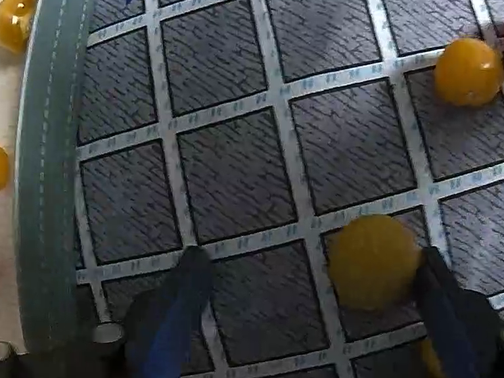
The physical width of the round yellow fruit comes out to 2.6 centimetres.
